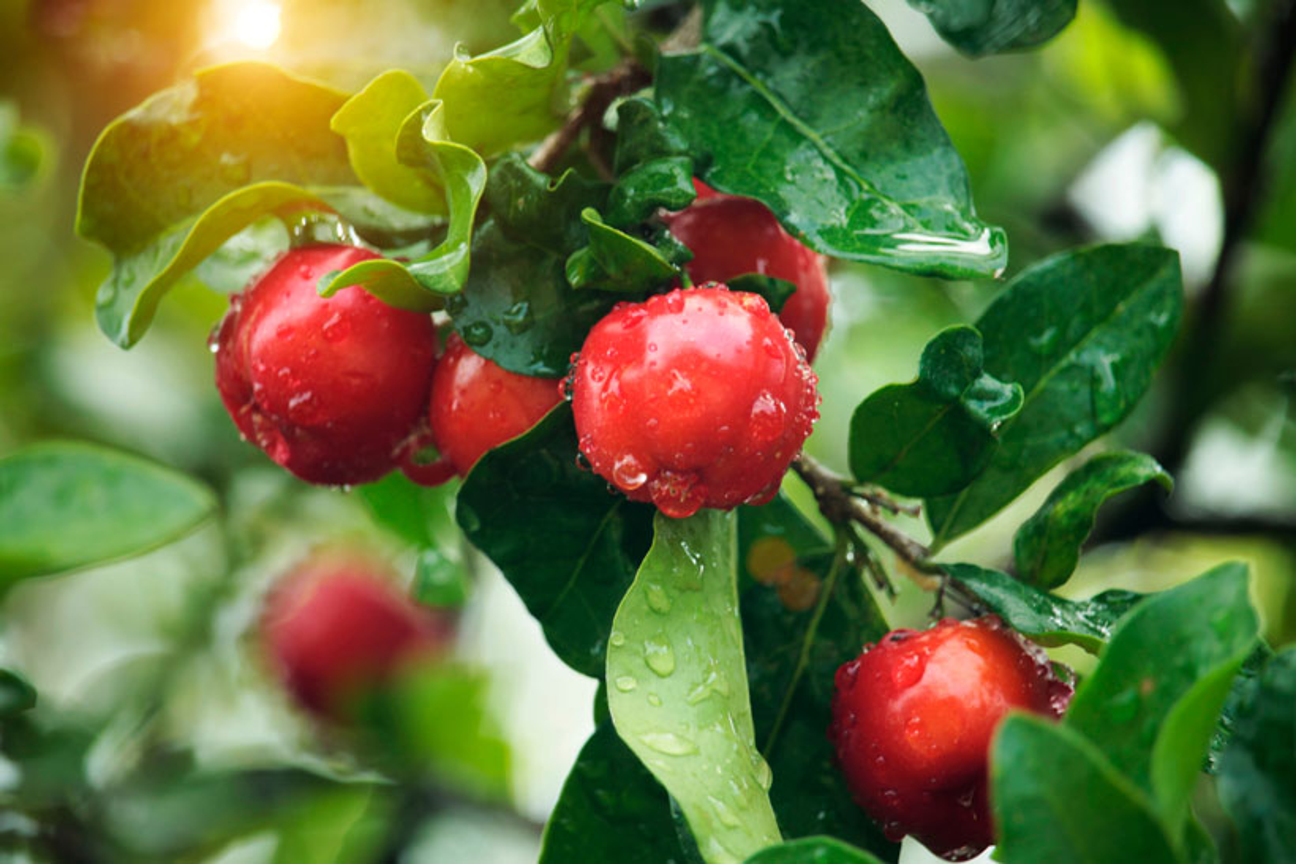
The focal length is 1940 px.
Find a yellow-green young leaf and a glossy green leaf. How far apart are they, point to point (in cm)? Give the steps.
Yellow-green young leaf: at (210, 180), depth ≈ 17.9 cm
Glossy green leaf: at (802, 667), depth ≈ 18.2 cm
Offset in the image plane ≈ 7.1 cm
Depth offset = 18.2 − 17.9 = 0.3 cm
Distance = √(offset in the image plane² + depth offset²) = √(7.1² + 0.3²) = 7.1 cm
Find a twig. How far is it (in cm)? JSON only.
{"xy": [857, 510], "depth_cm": 18.2}
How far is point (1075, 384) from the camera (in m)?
0.19
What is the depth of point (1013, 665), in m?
0.17
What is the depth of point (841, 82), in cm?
17.1
